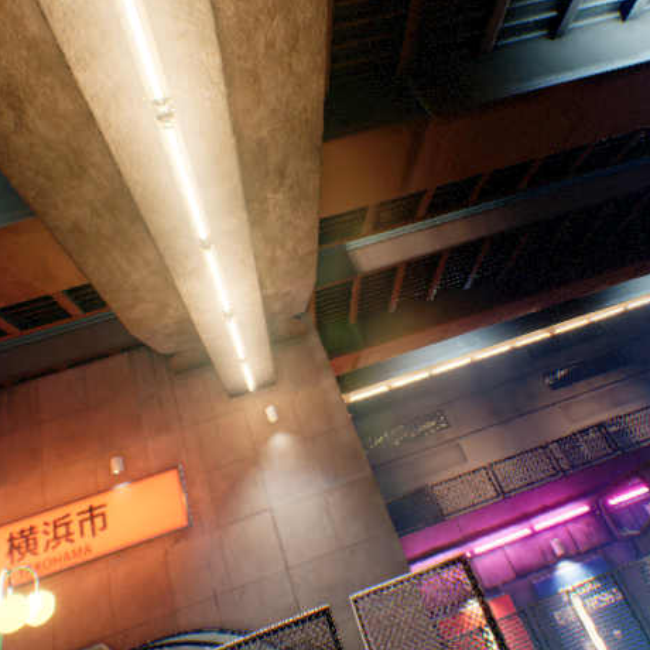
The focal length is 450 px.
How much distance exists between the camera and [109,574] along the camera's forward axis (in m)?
11.6

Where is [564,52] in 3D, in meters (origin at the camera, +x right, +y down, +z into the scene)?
(4.87, -5.60, 9.55)

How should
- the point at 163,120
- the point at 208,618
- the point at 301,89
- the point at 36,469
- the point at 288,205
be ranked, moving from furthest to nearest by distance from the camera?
the point at 36,469 > the point at 208,618 > the point at 288,205 > the point at 301,89 > the point at 163,120

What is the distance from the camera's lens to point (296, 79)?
5.90 metres

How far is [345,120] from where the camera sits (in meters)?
8.49

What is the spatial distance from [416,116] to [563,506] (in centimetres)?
1482

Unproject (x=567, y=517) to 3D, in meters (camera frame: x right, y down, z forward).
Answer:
(8.37, 6.70, 16.74)

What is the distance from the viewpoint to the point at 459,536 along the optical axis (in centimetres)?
1648

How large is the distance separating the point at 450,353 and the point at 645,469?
37.5ft

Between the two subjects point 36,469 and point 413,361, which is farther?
point 413,361

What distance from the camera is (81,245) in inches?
276

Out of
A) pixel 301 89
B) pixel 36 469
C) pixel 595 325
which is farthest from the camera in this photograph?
pixel 595 325

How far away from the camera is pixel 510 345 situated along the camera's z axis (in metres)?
26.1

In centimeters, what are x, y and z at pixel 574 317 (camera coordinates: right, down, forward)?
(1352, -48, 2597)

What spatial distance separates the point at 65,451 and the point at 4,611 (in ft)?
34.4

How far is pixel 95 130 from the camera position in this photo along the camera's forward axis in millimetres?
5436

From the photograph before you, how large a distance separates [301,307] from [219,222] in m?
6.44

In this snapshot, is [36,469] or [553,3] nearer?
[553,3]

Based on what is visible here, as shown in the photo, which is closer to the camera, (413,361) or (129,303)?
(129,303)

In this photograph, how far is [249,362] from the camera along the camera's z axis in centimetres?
1192

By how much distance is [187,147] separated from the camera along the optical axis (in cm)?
544

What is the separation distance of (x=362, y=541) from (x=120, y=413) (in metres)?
7.94

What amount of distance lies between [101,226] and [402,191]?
6463mm
